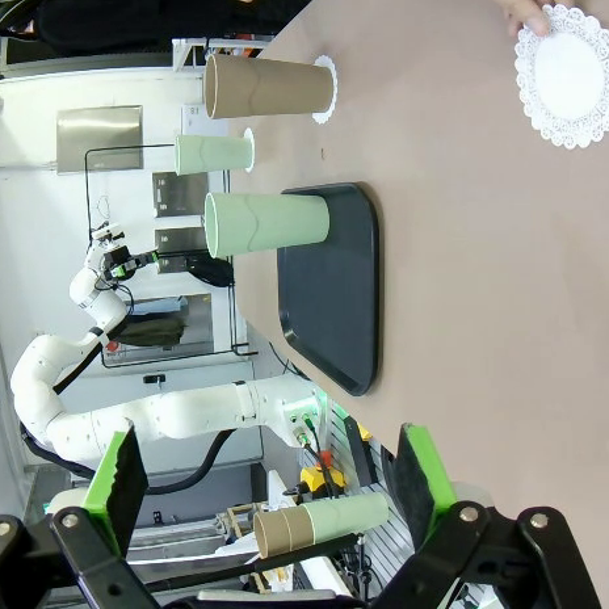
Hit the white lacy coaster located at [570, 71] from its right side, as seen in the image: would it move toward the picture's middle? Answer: yes
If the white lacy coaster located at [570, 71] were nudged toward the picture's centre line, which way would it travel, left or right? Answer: left
